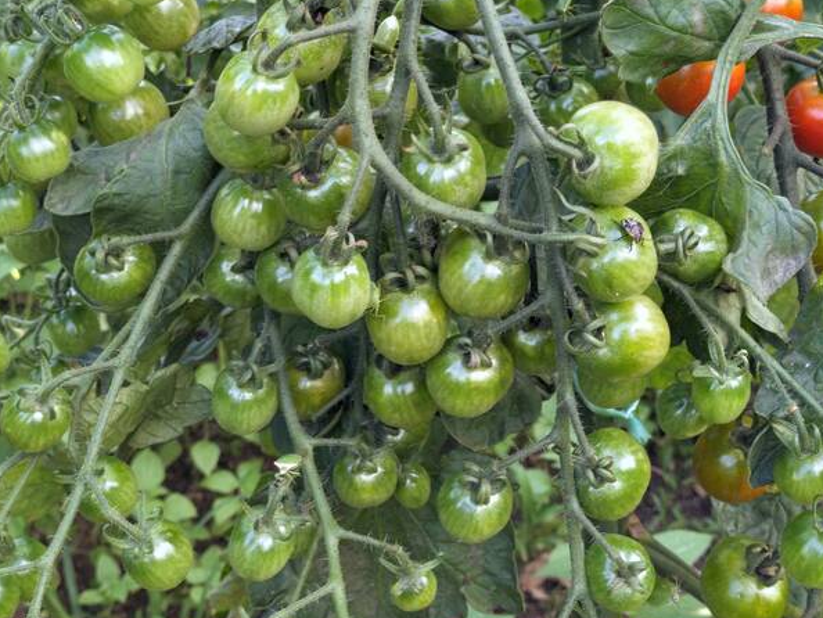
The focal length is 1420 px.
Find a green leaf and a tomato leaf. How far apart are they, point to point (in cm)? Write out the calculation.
Green leaf: at (158, 178), depth ≈ 43.0 cm
Tomato leaf: at (672, 17), depth ≈ 43.5 cm
Offset in the image plane ≈ 16.4 cm
Depth offset = 43.5 − 43.0 = 0.5 cm
Straight-line distance = √(offset in the image plane² + depth offset²) = √(16.4² + 0.5²) = 16.4 cm
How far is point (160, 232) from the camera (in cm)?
43.3
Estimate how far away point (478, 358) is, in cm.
39.7
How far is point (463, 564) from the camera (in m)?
0.49
